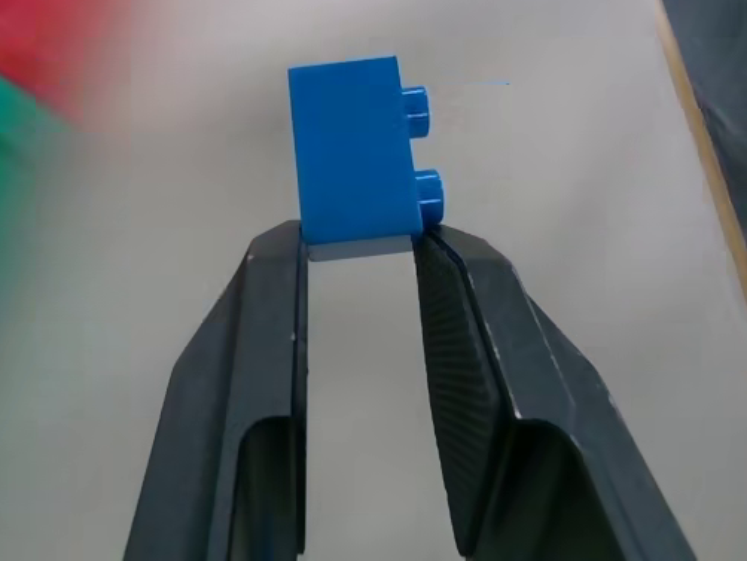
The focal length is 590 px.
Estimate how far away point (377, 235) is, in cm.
9.0
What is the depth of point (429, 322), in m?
0.09
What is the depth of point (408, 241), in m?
0.09
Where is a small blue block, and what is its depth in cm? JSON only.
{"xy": [356, 154], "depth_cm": 9.4}
